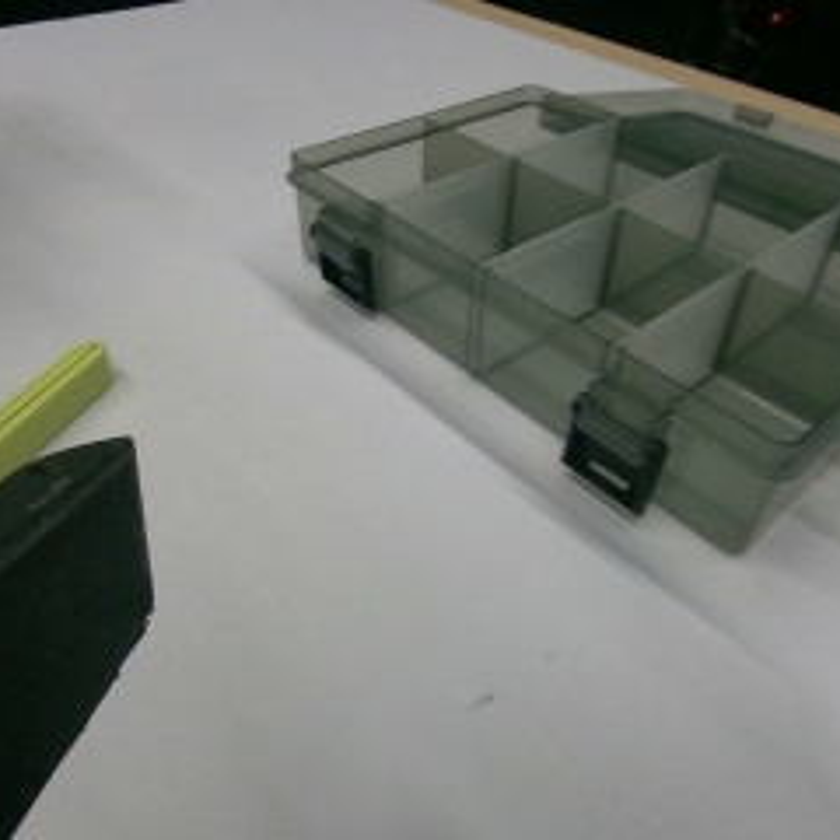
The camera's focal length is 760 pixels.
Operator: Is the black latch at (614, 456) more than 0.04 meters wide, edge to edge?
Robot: no
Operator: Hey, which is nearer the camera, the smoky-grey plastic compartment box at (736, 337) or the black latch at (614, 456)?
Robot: the black latch
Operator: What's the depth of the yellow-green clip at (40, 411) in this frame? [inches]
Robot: 8.2 inches
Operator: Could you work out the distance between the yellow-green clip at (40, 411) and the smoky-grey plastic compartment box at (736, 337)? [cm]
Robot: 20.6 centimeters
